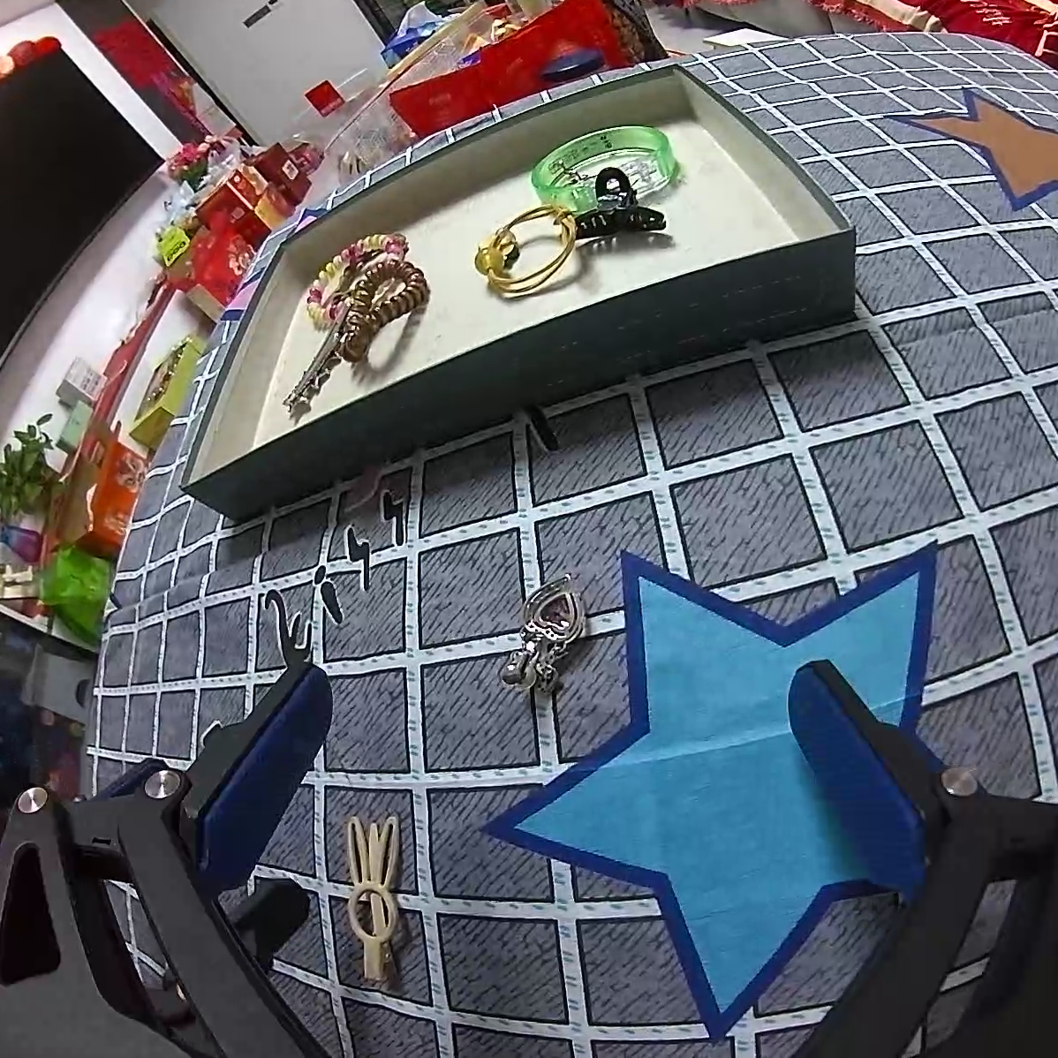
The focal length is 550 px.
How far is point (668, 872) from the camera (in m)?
0.111
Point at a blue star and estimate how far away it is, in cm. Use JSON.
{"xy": [741, 759], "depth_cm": 11.8}
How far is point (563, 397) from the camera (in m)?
0.189
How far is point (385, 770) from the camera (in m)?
0.151
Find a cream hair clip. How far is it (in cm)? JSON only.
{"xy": [374, 891], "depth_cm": 13.0}
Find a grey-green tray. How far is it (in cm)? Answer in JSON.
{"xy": [538, 370], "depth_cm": 17.6}
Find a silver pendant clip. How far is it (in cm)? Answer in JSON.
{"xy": [547, 648], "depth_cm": 14.7}
